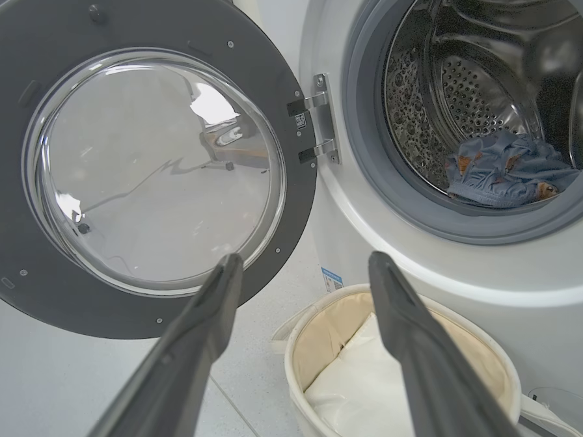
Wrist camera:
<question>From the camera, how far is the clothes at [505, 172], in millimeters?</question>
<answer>Approximately 378 mm.</answer>
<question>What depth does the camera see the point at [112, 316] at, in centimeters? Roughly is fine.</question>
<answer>39 cm, roughly.</answer>
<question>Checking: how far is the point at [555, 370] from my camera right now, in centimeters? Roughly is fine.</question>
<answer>That's 35 cm.</answer>
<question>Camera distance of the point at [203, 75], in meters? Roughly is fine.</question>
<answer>It's 0.36 m away.</answer>
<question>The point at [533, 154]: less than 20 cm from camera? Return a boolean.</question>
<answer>False</answer>
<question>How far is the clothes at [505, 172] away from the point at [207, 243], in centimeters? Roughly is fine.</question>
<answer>About 39 cm.</answer>
